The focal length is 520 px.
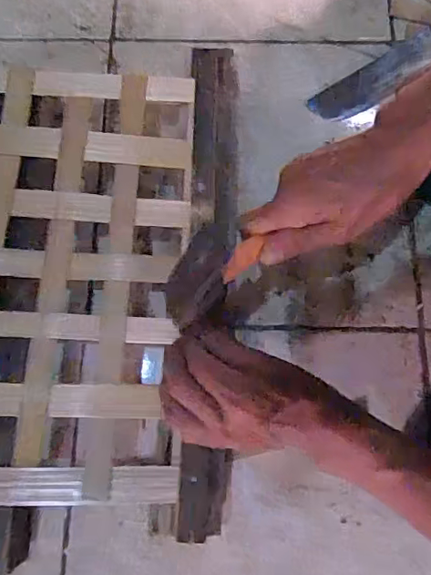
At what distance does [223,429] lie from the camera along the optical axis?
1.218 feet

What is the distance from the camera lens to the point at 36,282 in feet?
1.400

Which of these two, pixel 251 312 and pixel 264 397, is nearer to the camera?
pixel 264 397

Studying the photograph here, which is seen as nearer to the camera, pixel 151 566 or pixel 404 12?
pixel 151 566

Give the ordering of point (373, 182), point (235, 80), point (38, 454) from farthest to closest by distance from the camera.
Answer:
point (235, 80) → point (38, 454) → point (373, 182)

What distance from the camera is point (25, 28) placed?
529 mm

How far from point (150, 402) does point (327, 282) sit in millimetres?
192

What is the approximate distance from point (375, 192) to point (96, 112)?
10.14 inches

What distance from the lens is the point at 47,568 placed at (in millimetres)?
451

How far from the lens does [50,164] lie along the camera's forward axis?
44.2 centimetres

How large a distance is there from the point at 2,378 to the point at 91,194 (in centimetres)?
15.9

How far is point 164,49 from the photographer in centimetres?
52.5

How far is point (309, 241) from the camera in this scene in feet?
1.163

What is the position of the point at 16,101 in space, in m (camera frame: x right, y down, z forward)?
(-0.177, -0.166, 0.447)

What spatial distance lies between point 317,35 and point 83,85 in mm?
257

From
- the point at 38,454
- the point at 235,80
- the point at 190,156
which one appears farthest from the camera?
the point at 235,80

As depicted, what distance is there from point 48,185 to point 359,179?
25.8 cm

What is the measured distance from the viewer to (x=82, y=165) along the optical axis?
443 mm

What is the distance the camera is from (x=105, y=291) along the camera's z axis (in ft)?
1.401

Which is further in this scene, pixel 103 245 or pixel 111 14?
pixel 111 14

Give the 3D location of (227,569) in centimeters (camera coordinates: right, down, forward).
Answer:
(1.0, 21.7, 45.2)

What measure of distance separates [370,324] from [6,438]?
0.314 m

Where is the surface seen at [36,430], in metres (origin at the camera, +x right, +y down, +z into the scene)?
(-0.132, 0.102, 0.409)
